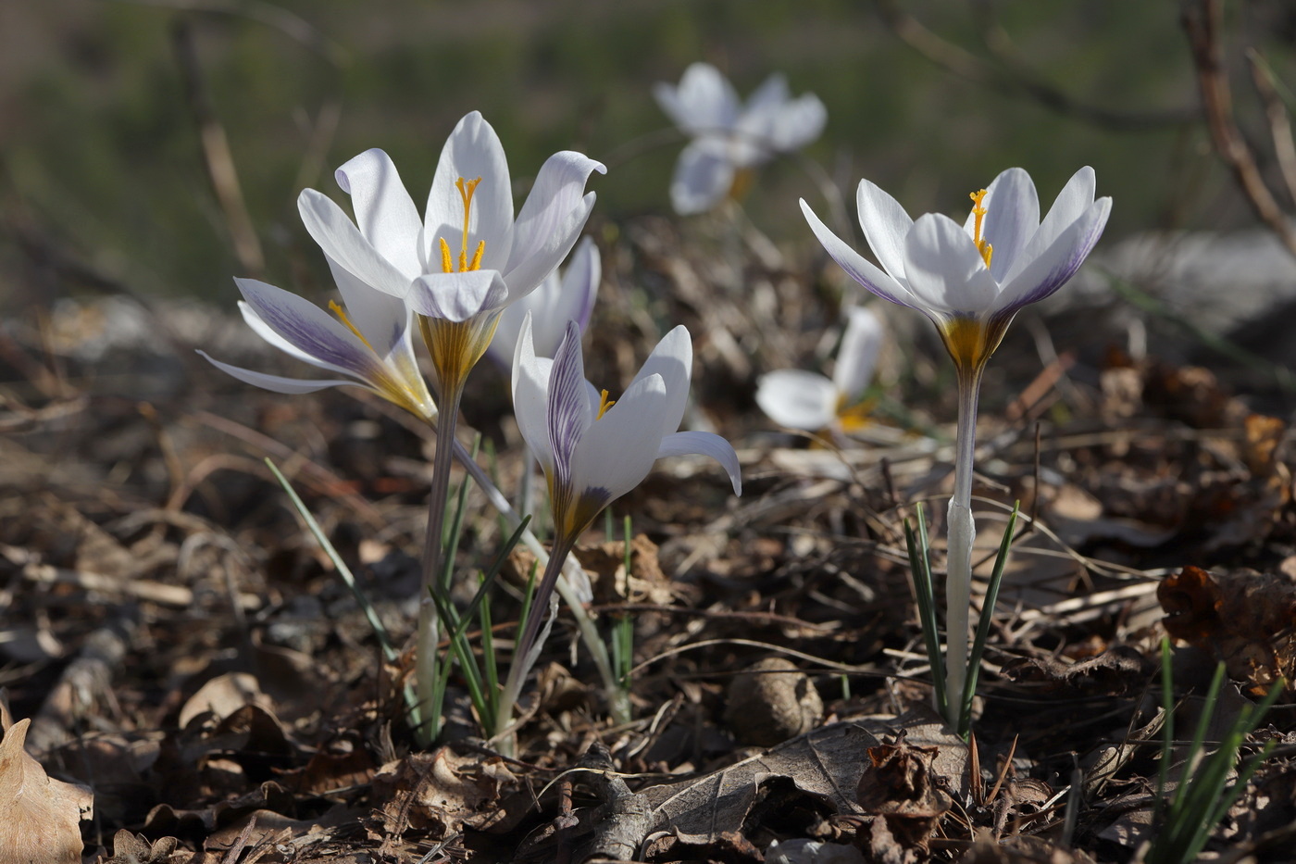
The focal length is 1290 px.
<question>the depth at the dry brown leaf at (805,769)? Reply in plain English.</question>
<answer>It's about 246 millimeters away.</answer>
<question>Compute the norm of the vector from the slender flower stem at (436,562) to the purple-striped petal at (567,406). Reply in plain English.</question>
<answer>Around 44 millimeters.</answer>
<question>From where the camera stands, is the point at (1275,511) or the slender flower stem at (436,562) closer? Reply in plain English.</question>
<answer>That's the slender flower stem at (436,562).</answer>
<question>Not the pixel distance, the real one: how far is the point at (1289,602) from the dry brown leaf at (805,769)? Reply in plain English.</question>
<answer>101 millimeters</answer>
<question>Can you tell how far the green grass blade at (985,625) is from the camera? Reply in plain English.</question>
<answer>Somewhere near 240 millimeters.</answer>
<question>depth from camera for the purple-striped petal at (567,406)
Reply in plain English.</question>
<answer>Estimated at 236 millimeters.</answer>
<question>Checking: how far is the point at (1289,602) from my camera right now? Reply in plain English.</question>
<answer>Depth: 253 millimeters.</answer>
